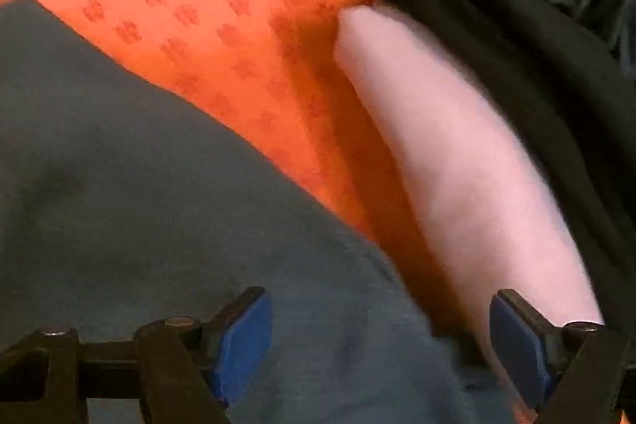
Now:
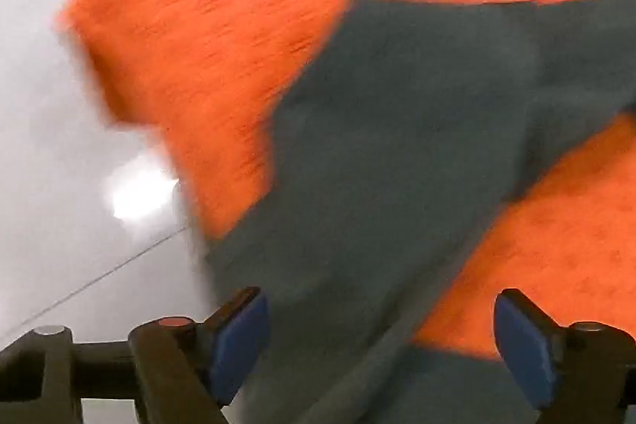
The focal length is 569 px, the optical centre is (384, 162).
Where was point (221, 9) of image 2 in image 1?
out of view
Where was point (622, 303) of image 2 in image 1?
out of view
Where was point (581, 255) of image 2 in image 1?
out of view
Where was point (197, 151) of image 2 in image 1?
out of view
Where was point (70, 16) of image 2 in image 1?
out of view
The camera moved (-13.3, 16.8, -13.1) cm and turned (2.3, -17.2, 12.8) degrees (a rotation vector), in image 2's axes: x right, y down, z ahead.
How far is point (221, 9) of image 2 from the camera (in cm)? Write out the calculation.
Same point in image 1: out of view, so can't triangulate
Depth by eye: about 28.2 cm
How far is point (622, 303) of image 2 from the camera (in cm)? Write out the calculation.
Same point in image 1: out of view, so can't triangulate
Depth by eye: about 28.4 cm
